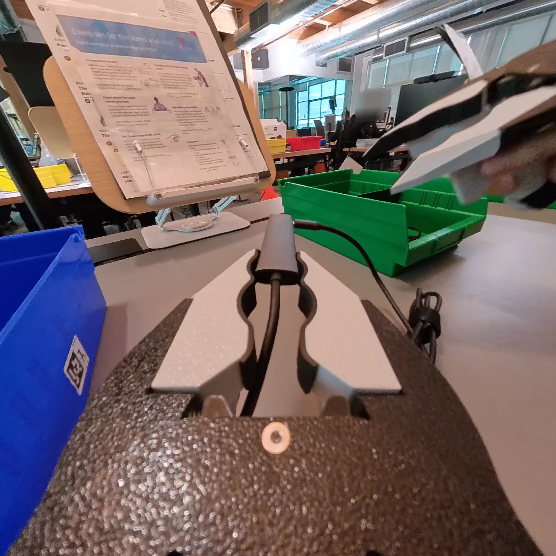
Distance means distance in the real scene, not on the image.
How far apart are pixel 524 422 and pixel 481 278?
0.210 m

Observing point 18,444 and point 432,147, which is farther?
point 432,147

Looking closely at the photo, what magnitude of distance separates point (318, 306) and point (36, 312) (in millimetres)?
171

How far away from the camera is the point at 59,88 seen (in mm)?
327

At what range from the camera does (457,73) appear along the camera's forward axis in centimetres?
468.7

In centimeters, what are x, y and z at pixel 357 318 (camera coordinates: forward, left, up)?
(8.6, -2.9, -1.5)

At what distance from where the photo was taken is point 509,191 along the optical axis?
19.3 centimetres

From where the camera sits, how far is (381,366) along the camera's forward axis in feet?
0.228

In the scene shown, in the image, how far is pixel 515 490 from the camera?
131mm

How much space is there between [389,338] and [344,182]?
55.1 cm

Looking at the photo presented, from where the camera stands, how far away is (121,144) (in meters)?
0.361

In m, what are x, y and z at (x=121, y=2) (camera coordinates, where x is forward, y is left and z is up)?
(0.382, 0.256, 0.452)

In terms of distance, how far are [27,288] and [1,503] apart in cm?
24.8

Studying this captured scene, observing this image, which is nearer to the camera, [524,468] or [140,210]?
[524,468]

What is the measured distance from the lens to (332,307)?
91 mm

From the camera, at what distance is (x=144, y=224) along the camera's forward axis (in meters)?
1.886

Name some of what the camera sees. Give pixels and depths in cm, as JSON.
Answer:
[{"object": "blue bin", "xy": [45, 301], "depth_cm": 15.5}, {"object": "green divided bin", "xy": [391, 216], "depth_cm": 28.2}, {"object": "grey table", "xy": [481, 346], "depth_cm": 21.8}, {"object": "wooden document stand", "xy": [99, 168], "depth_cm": 34.5}, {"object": "dark grey slim adapter", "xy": [276, 237], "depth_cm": 14.4}]

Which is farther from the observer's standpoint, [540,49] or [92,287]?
[92,287]
